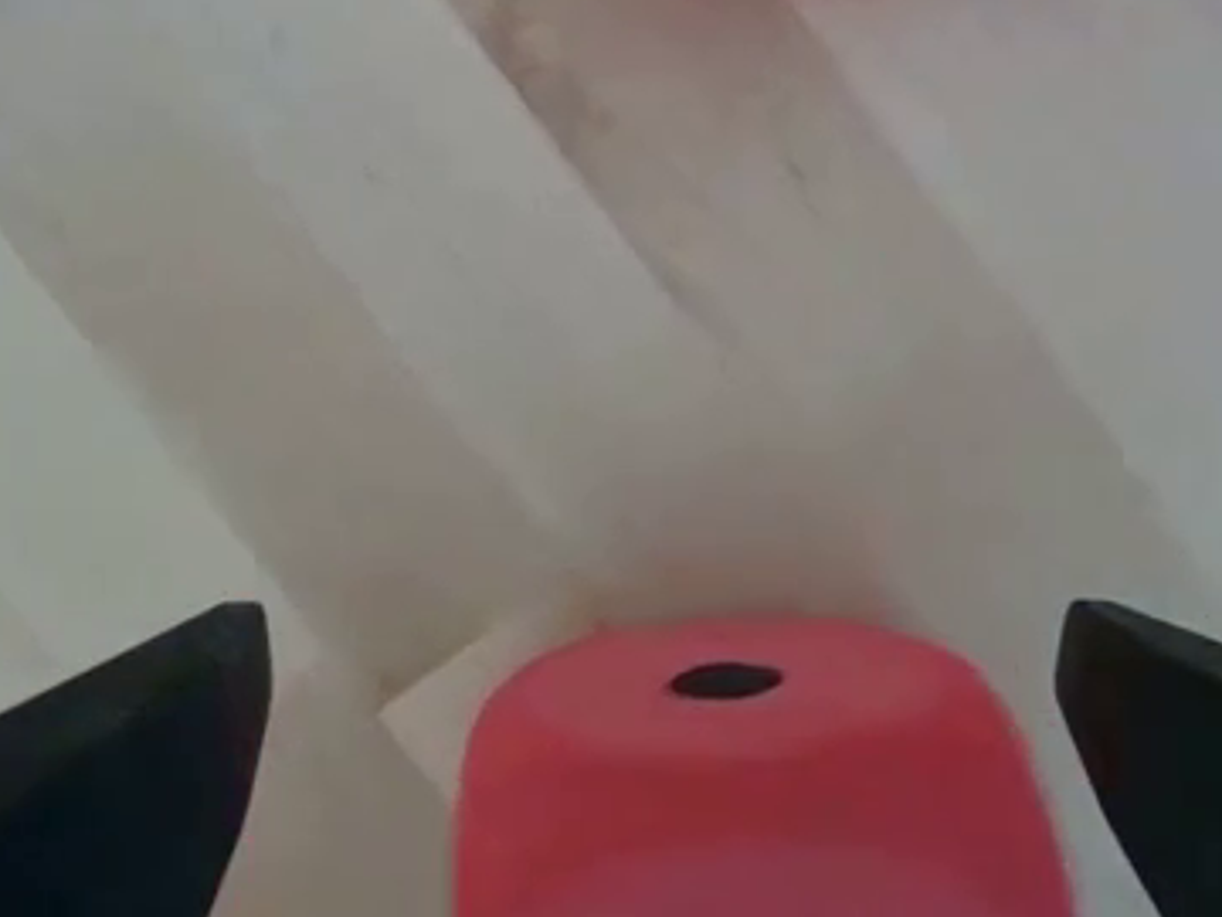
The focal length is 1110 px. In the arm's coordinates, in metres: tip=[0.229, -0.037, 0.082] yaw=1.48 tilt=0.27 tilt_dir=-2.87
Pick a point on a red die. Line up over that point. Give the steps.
Red die: at (768, 843)
Spot straight below the gripper: (685, 509)
Offset right in the image ~ 0.011 m
Offset up in the image ~ -0.027 m
Image right, in the arm's axes = (cos(yaw), sin(yaw)) = (cos(1.48), sin(1.48)) = (0.091, 0.996)
Image up, in the arm's axes = (-sin(yaw), cos(yaw)) = (-0.996, 0.091)
Move = offset right * image right + offset up * image up = 0.011 * (0.091, 0.996) + (-0.027) * (-0.996, 0.091) = (0.028, 0.008) m
Goal = tip + move = (0.229, -0.037) + (0.028, 0.008) = (0.257, -0.029) m
Distance to move = sqrt(0.028**2 + 0.008**2) = 0.029 m
Lined up before the move (within 0.02 m)? 0.029 >= 0.02, so no
